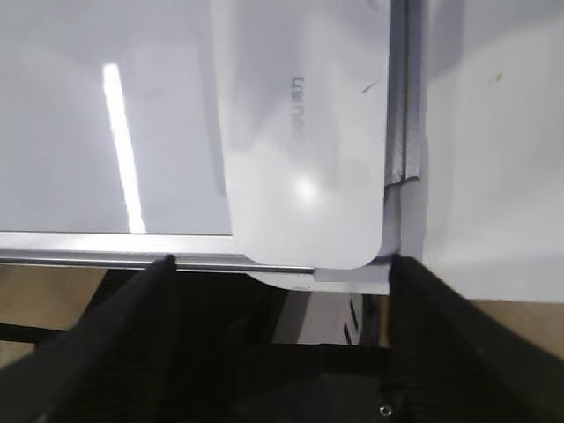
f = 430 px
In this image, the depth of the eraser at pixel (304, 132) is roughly 16 centimetres.
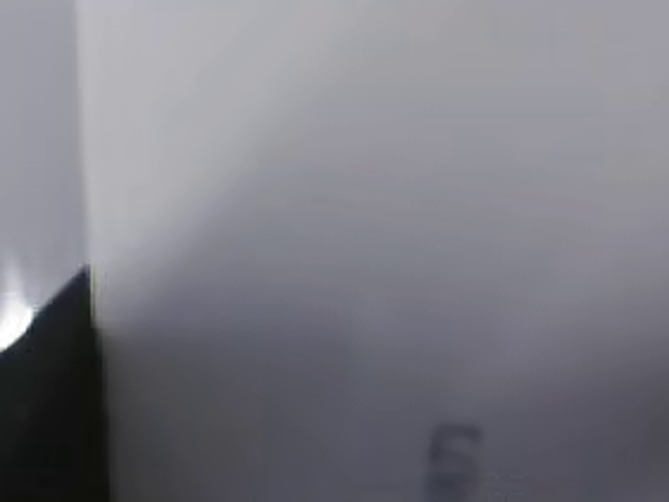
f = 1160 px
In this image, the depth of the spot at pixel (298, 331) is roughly 10 centimetres.
